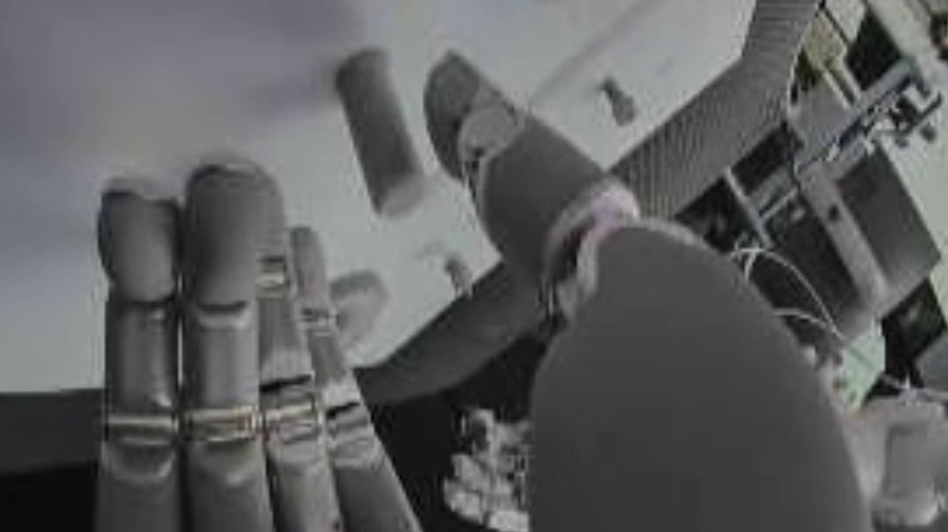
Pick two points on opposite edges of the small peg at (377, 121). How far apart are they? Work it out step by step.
Actual span ~ 4.1 cm
Opposite edges: (358, 56), (404, 210)
Span in pixels = sqrt((404 - 358)**2 + (210 - 56)**2) = 161 px
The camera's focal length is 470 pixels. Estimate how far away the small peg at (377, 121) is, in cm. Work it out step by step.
Depth = focal length * actual span / span in pixels = 470 * 4.1 / 161 = 12.0 cm
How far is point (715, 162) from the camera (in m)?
0.55
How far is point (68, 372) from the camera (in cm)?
17.5
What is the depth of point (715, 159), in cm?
53.3
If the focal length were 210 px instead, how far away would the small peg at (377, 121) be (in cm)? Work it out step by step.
Depth = focal length * actual span / span in pixels = 210 * 4.1 / 161 = 5.3 cm
